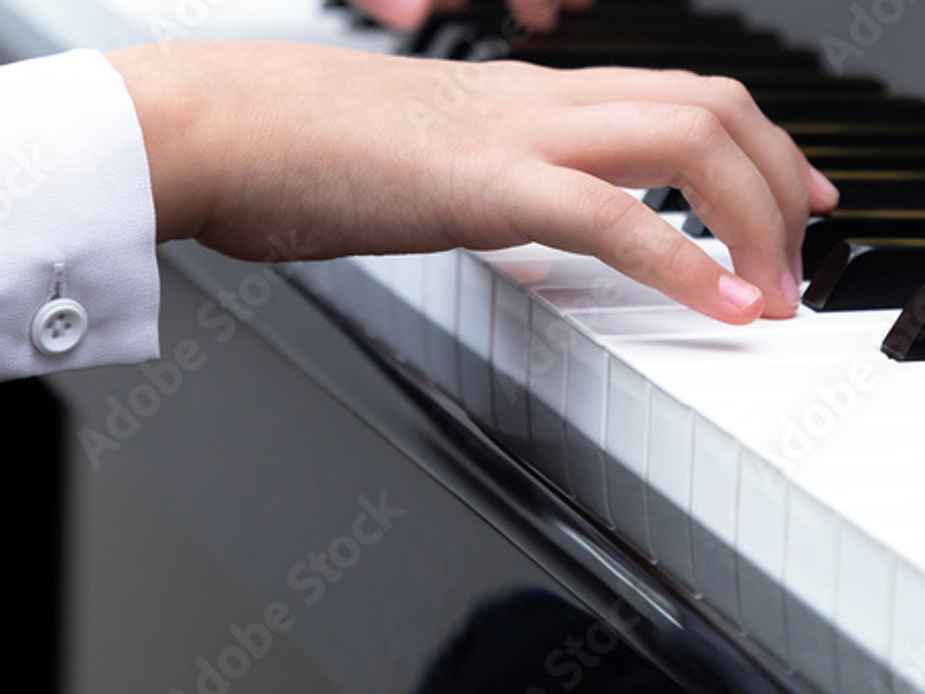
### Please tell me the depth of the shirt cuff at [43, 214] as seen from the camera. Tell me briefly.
The depth of the shirt cuff at [43, 214] is 55.7 cm.

